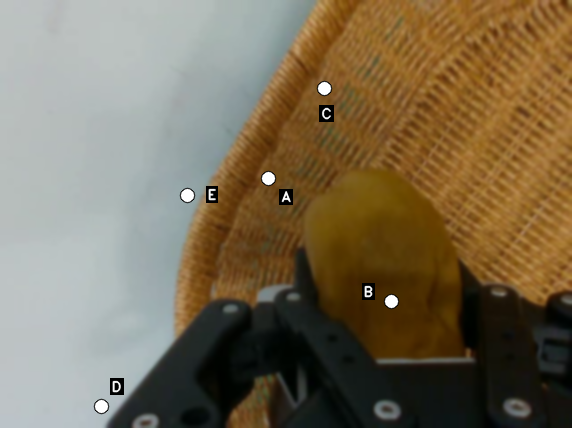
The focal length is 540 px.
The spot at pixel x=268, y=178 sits 11.3 inches from the camera.
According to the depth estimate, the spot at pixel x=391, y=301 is 5.9 inches from the camera.
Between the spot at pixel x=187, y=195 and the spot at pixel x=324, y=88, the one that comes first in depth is the spot at pixel x=324, y=88.
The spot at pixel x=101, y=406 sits 14.8 inches from the camera.
